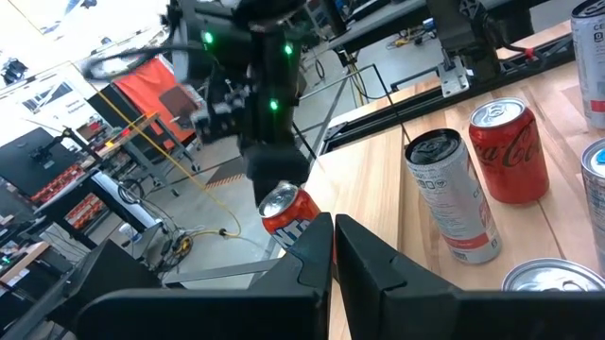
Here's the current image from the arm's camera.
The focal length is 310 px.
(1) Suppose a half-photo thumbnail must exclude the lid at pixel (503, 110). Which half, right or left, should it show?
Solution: left
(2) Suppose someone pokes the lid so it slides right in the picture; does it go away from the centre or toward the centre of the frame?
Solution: away from the centre
